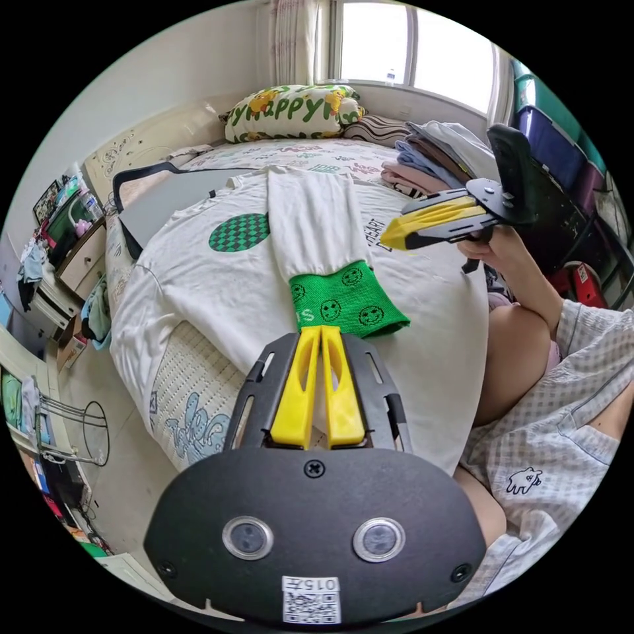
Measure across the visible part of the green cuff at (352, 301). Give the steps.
Physical size ≈ 10.6 cm
Edges: (295, 313), (386, 294)
Apparent size = √((386 − 295)² + (313 − 294)²) = 93 px
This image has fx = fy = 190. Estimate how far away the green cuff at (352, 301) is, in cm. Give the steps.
Distance = focal length × physical size ÷ apparent size = 190 × 10.6 ÷ 93 = 21.7 cm
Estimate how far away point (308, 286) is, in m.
0.225
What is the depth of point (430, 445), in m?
0.140
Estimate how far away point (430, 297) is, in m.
0.226
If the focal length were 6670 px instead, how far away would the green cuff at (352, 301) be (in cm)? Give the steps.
Distance = focal length × physical size ÷ apparent size = 6670 × 10.6 ÷ 93 = 760.2 cm
